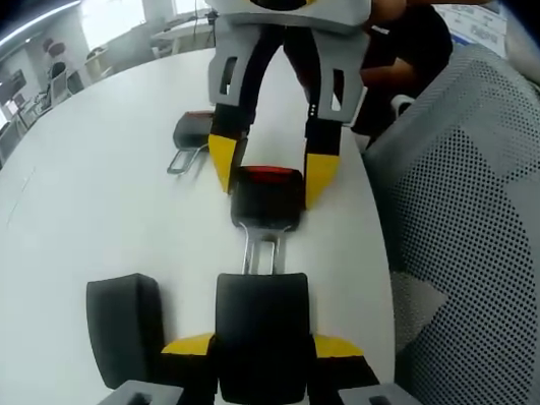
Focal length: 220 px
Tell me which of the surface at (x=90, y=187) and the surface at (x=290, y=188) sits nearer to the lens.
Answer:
the surface at (x=290, y=188)
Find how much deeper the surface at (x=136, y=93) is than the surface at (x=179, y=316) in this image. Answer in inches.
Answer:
about 7.4 in
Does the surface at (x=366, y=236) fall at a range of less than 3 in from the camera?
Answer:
nope
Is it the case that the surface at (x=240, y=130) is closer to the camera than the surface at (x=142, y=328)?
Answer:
nope
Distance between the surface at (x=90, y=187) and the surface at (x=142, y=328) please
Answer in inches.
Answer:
about 7.1 in
